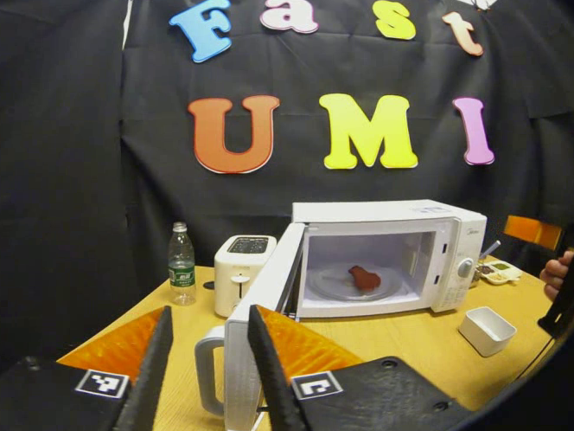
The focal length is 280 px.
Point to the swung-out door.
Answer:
(244, 338)

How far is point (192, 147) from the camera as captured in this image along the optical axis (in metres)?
0.83

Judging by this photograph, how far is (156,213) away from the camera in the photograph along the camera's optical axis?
85.7cm

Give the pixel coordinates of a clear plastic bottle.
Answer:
[181, 276]

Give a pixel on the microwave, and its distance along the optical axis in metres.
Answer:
(386, 256), 0.705 metres

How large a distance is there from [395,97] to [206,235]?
0.86m

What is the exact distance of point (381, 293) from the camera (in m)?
0.58

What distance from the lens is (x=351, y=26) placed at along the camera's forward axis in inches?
31.84

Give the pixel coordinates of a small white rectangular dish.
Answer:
(487,330)

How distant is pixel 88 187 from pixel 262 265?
23.45 inches

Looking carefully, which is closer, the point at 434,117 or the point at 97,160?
the point at 97,160

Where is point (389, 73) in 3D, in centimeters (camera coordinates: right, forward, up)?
(41.5, 84.8, 56.2)

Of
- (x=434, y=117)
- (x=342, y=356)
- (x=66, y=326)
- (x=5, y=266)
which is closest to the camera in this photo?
(x=342, y=356)

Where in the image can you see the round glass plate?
(339, 288)

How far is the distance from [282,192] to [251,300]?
0.71 metres

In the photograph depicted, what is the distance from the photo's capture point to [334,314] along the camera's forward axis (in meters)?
0.54

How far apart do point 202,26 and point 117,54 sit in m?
0.35

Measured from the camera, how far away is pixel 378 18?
0.80 meters

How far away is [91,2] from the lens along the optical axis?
49.2cm

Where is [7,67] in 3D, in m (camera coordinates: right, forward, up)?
(-0.704, 0.326, 0.433)

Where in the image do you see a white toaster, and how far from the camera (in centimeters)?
(241,271), 50.0 centimeters

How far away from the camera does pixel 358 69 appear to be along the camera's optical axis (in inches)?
33.25

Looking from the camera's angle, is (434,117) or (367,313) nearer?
(367,313)
